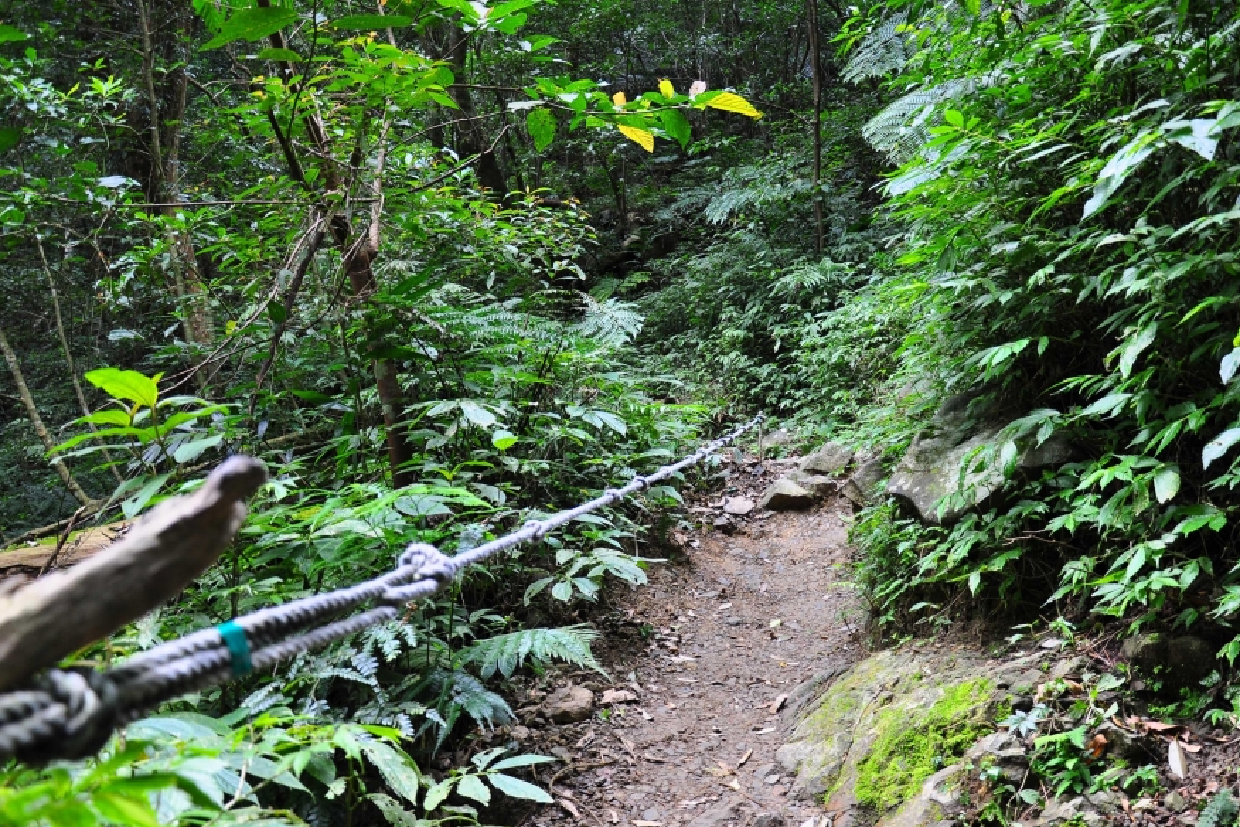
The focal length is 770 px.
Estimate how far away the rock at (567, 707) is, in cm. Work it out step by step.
Endpoints: (541, 704), (593, 704)
Actual size ≈ 24.6 cm
Size in the image = 593 - 541 = 52 px
Depth = focal length * actual size / size in the image = 770 * 24.6 / 52 = 364.3 cm
